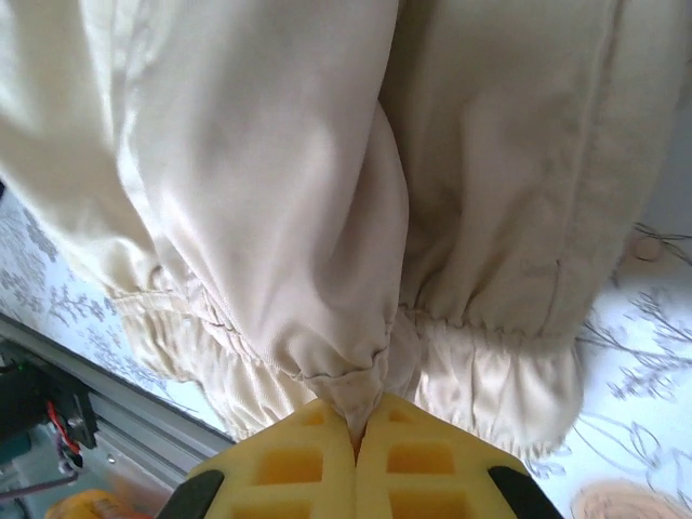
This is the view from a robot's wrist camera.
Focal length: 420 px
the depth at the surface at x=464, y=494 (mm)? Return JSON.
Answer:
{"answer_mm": 57}
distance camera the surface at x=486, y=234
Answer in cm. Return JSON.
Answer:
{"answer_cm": 11.4}
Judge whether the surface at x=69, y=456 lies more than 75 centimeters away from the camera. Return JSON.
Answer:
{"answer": false}
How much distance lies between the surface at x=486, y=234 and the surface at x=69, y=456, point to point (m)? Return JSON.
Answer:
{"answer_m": 0.530}
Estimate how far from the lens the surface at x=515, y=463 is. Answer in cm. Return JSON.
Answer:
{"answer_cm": 6.4}
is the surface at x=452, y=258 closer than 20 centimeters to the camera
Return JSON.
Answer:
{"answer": true}
